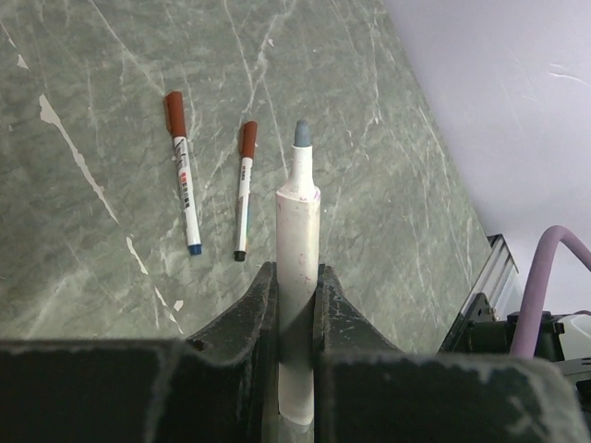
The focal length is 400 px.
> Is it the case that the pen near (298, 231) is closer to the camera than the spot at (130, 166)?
yes
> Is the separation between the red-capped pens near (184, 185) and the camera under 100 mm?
no
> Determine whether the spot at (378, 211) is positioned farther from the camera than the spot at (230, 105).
yes
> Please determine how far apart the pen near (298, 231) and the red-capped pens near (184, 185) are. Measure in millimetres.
roughly 245 mm
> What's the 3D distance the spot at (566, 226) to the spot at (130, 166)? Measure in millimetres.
roughly 740 mm
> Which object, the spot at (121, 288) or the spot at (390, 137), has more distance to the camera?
the spot at (390, 137)
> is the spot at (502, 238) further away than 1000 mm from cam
no
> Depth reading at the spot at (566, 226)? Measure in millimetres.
roughly 703 mm
